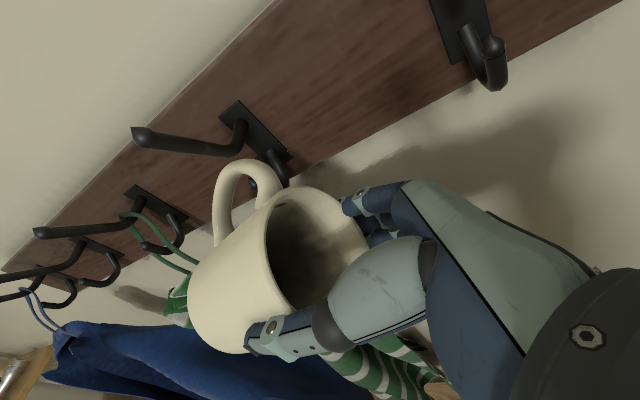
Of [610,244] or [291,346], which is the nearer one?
[291,346]

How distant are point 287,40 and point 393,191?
0.336 ft

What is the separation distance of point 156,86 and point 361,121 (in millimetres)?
149

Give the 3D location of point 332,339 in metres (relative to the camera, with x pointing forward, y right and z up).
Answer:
(0.085, 0.004, -0.045)

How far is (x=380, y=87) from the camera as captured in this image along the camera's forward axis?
165 mm

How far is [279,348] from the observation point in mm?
102

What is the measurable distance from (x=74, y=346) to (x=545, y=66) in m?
0.577

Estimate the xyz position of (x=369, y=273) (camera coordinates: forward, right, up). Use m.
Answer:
(0.079, 0.015, -0.022)

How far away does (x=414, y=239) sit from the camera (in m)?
0.080

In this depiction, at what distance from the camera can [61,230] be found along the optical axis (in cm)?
19.0

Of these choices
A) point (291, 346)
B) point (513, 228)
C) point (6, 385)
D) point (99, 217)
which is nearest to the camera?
point (513, 228)

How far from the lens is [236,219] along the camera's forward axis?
305mm

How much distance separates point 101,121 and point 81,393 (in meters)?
2.369

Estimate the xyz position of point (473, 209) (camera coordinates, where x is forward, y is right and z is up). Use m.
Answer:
(0.085, 0.049, -0.003)

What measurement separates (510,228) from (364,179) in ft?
0.590

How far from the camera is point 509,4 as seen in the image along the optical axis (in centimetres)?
13.1

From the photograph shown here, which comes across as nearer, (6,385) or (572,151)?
(572,151)

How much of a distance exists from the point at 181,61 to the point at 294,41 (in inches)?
3.32

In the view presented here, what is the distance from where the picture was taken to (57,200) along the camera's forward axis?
0.964ft

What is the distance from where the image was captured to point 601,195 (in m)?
0.252

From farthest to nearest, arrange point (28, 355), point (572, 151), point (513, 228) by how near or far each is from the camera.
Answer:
point (28, 355) → point (572, 151) → point (513, 228)

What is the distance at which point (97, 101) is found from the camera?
202 mm

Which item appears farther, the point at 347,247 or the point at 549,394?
the point at 347,247
